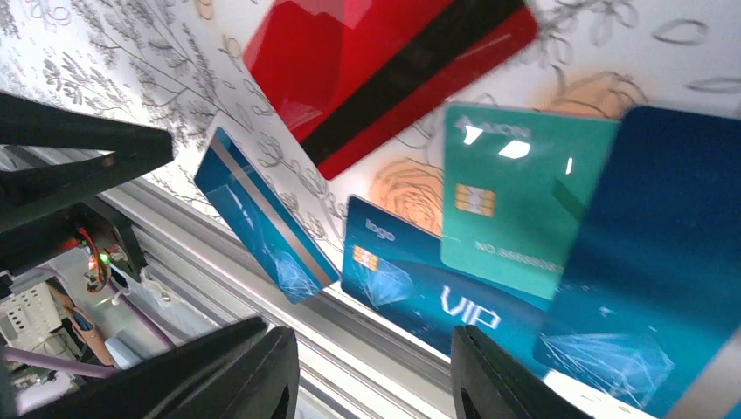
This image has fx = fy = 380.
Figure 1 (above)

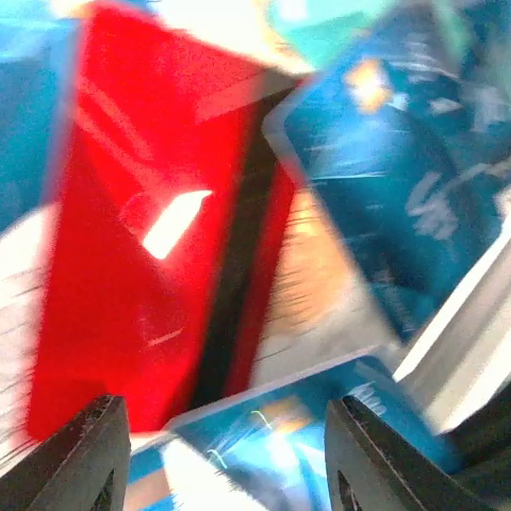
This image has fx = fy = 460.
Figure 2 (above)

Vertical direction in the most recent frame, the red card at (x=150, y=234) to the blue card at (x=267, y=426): down.
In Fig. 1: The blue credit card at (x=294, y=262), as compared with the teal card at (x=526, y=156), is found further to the left in the image.
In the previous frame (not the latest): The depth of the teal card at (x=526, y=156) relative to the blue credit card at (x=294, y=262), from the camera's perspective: closer.
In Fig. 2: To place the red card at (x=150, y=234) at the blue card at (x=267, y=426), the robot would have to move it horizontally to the right in the image.
